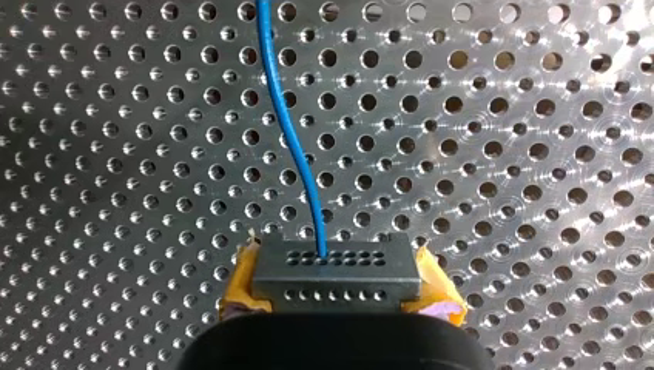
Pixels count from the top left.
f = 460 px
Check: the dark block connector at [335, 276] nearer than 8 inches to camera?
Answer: Yep.
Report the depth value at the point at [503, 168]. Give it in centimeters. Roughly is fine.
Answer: 22 centimeters.
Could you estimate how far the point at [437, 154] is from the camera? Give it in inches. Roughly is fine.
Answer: 9 inches.
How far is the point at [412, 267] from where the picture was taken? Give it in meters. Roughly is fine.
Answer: 0.12 meters.
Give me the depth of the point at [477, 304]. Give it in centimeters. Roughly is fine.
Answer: 25 centimeters.
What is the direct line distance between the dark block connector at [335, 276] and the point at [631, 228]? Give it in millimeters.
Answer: 176 millimeters.
